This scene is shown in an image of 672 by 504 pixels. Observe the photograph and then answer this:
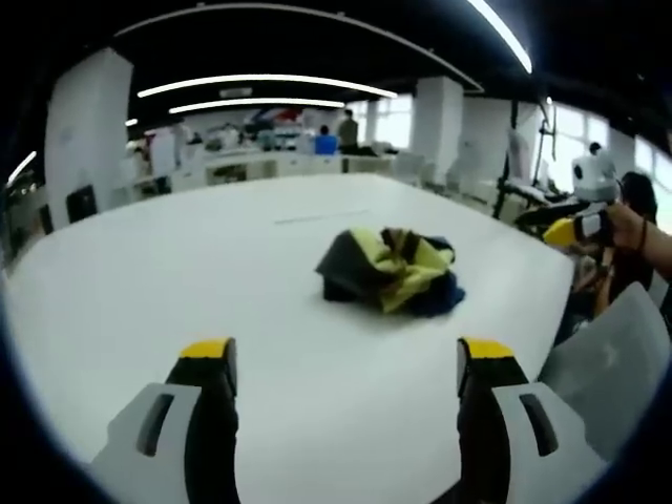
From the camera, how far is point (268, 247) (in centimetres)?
41.9

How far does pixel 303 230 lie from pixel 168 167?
2.153 meters

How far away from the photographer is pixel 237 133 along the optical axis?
4843mm

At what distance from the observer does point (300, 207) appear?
0.650 metres

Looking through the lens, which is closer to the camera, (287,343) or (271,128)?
(287,343)

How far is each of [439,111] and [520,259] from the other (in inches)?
171.85

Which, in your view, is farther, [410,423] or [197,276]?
[197,276]

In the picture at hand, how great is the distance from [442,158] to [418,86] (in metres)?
1.774

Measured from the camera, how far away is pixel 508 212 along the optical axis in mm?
1677

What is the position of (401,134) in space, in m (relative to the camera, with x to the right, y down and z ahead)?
(1.410, -2.754, 4.904)

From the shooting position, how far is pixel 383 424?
144mm

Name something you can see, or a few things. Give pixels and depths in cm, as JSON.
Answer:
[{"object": "white desk", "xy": [158, 273], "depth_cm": 30.0}, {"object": "garment", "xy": [391, 269], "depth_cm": 26.6}]

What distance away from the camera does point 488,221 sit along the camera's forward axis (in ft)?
2.228

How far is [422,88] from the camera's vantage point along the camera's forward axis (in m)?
3.686

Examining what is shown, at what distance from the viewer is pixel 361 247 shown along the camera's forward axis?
28.6 cm

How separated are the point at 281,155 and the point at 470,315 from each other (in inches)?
104.28

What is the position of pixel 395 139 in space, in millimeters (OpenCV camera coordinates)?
(1280, -2705, 5072)
